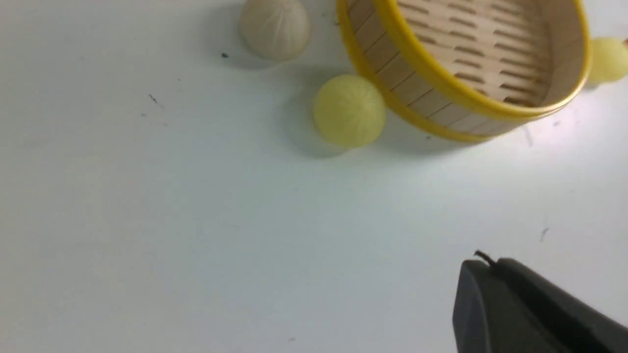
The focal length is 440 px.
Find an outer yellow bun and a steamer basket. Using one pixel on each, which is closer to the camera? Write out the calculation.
Outer yellow bun: at (350, 106), depth ≈ 30.6 cm
Steamer basket: at (476, 64), depth ≈ 37.0 cm
Depths: 30.6 < 37.0
Answer: outer yellow bun
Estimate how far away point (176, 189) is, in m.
0.28
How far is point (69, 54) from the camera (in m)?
0.28
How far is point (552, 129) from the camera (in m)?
0.43
